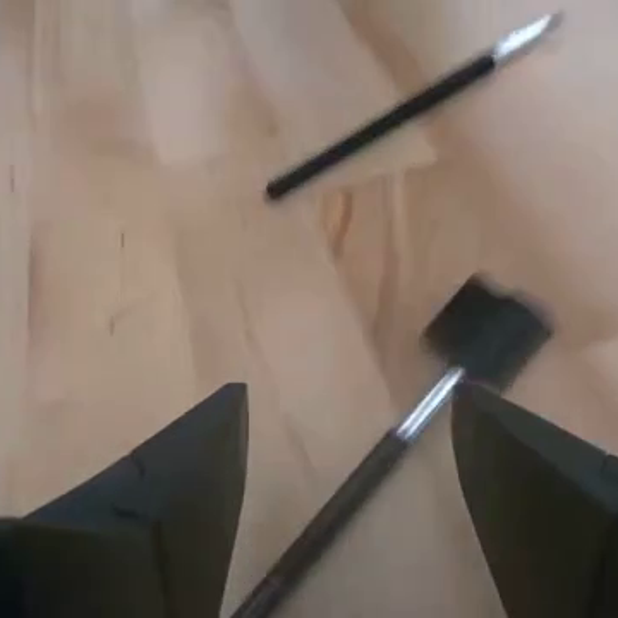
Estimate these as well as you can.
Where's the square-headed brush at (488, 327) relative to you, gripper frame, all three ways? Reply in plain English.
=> 3.6 cm right, 0.3 cm up and 3.3 cm forward from the fingertips.
